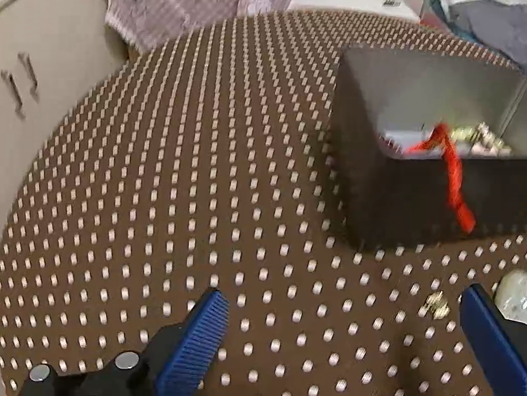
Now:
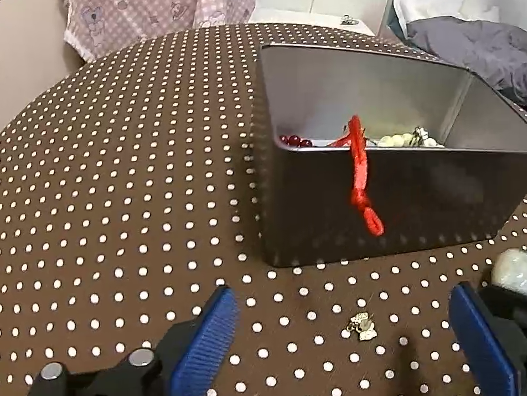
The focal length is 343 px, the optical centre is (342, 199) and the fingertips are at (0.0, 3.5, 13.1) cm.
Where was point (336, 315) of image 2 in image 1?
[413, 296]
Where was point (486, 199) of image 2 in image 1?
out of view
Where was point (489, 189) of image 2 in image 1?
out of view
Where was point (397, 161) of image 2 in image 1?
[480, 167]
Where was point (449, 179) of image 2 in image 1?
[518, 180]
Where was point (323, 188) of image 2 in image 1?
[420, 189]
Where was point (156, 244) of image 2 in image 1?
[247, 231]
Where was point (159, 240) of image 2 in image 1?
[249, 228]
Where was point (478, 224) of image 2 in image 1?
out of view
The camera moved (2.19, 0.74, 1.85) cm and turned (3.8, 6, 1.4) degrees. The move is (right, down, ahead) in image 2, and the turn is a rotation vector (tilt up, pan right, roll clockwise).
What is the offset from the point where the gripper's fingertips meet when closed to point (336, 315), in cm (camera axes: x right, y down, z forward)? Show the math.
In image 1: (413, 296)
Lens distortion: too large to triangulate
Estimated depth ≈ 14.1 cm
Right of the camera = (x - centre x) × depth / focal length = (336 - 342) × 14.1 / 343 = -0.2 cm
Down from the camera = (y - centre y) × depth / focal length = (315 - 199) × 14.1 / 343 = 4.8 cm
Offset = (right, down, depth) - fingertips = (-0.2, 4.8, 14.1) - (0.0, 3.5, 13.1) = (-0.2, 1.3, 1.0) cm
Between the fingers? maybe
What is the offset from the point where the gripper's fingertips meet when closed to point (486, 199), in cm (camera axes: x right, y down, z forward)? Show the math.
In image 1: out of view, so can't triangulate
Estimated depth ≈ 15.8 cm
Right of the camera ≈ 7.1 cm
Down from the camera ≈ 0.0 cm
Offset = (right, down, depth) - fingertips = (7.1, 0.0, 15.8) - (0.0, 3.5, 13.1) = (7.1, -3.5, 2.7) cm
Between the fingers? no
